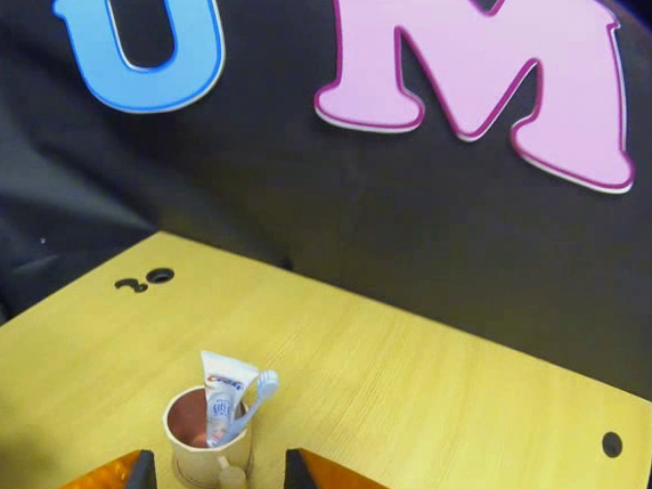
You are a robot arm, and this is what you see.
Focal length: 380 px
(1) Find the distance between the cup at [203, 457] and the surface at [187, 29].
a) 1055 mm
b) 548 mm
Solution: b
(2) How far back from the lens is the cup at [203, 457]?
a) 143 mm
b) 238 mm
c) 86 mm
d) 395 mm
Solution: b
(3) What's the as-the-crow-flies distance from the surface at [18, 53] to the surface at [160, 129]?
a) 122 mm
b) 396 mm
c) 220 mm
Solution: b
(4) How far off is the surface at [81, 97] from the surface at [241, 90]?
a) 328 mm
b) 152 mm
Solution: a
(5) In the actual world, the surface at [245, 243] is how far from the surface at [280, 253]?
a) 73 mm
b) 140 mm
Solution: a
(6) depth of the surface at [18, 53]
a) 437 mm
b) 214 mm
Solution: a
